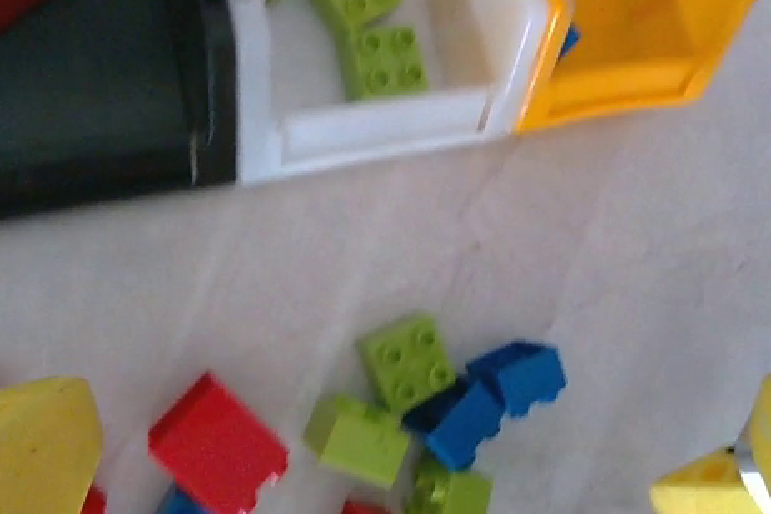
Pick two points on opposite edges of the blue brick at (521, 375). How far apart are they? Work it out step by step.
Real size ≈ 3.4 cm
Edges: (491, 390), (559, 358)
Apparent size = √((559 - 491)² + (390 - 358)²) = 75 px
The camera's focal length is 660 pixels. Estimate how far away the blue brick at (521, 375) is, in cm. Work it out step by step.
Distance = focal length × real size / apparent size = 660 × 3.4 / 75 = 29.9 cm
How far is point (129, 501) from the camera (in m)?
0.242
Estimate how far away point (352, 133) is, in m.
0.257
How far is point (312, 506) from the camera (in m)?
0.268
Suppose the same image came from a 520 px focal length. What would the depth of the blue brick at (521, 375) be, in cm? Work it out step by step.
Distance = focal length × real size / apparent size = 520 × 3.4 / 75 = 23.6 cm
